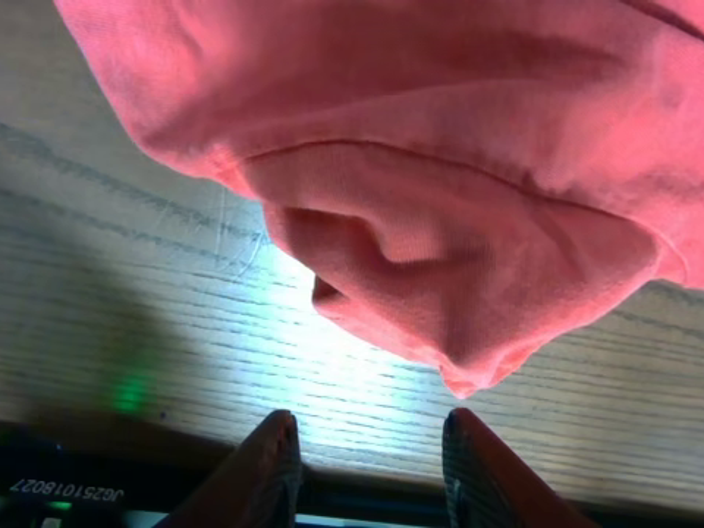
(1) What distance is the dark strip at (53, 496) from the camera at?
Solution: Estimated at 20.5 centimeters.
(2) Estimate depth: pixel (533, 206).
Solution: The camera is 16.1 centimeters from pixel (533, 206).
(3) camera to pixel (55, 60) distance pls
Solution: It's 15.3 centimeters away.
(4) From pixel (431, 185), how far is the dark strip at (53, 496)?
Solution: They're about 20.3 centimeters apart.
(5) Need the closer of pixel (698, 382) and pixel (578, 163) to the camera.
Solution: That's pixel (578, 163).
